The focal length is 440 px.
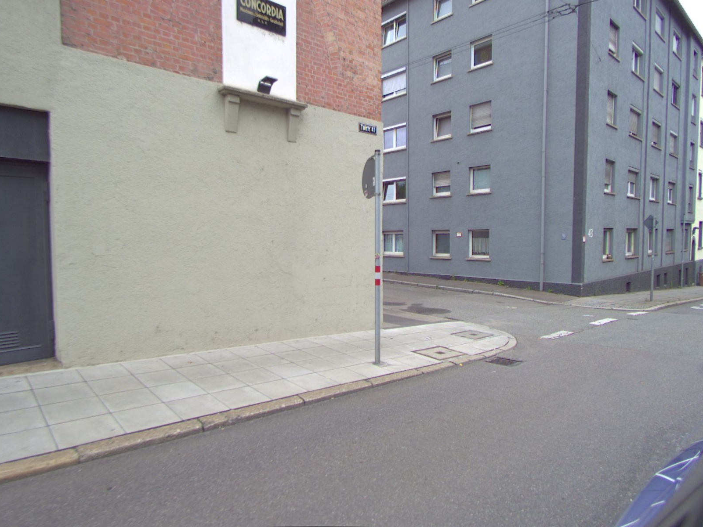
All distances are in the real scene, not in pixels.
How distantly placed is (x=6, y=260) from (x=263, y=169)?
141 inches

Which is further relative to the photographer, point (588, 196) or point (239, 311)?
point (588, 196)

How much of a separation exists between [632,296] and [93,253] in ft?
60.9

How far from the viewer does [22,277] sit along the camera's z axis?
4840mm

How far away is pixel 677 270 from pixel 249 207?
28.1m

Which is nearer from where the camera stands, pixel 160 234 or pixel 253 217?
pixel 160 234

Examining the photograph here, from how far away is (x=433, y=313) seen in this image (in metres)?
12.2

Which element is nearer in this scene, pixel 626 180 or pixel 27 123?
pixel 27 123

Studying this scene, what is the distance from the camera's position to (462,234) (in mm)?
20135

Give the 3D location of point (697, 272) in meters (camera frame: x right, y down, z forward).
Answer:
(22.15, 0.56, 29.81)

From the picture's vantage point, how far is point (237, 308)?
6606 millimetres

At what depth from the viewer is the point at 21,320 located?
484 centimetres

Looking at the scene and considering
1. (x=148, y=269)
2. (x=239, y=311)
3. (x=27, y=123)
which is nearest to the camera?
(x=27, y=123)

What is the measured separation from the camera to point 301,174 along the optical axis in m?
7.33

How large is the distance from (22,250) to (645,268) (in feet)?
81.5

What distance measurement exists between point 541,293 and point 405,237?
747cm

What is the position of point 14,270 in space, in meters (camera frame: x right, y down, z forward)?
(-3.92, 0.08, 4.79)

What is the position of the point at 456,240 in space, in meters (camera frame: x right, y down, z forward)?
(4.75, -1.05, 20.36)

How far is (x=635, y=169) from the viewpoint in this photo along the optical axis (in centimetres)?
2092

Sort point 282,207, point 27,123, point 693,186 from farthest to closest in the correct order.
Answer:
point 693,186 > point 282,207 > point 27,123

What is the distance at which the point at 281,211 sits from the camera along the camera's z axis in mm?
7097

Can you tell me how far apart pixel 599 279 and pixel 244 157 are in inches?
620

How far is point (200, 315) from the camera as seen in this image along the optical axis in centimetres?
617
